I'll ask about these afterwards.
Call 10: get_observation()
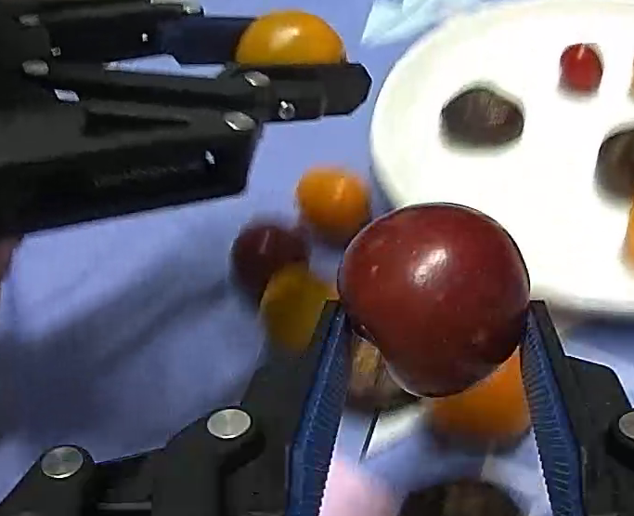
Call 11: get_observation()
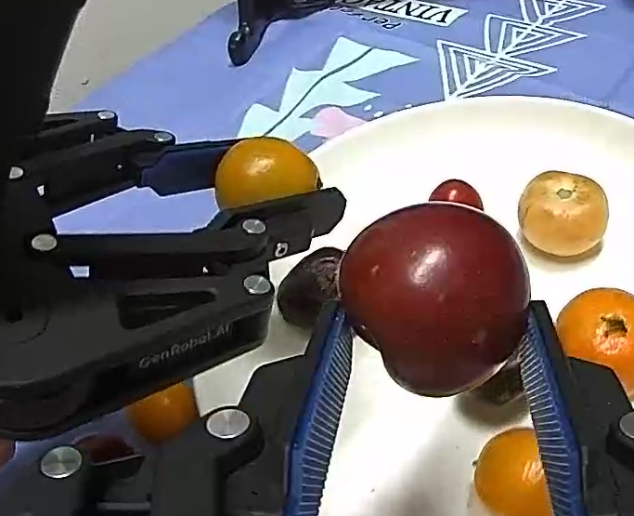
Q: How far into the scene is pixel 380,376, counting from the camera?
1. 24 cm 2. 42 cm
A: 1
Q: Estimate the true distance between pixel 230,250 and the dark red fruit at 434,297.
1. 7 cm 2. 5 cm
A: 1
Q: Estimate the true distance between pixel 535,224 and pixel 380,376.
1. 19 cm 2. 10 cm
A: 2
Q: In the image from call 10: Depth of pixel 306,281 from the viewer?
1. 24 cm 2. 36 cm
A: 1
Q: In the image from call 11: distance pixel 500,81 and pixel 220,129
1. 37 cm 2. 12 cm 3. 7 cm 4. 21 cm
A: 4
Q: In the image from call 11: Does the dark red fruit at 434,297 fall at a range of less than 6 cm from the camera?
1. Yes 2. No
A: 2
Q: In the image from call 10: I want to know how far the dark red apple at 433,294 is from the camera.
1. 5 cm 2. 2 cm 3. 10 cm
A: 3
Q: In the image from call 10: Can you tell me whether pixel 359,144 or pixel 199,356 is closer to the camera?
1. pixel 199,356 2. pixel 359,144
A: 1
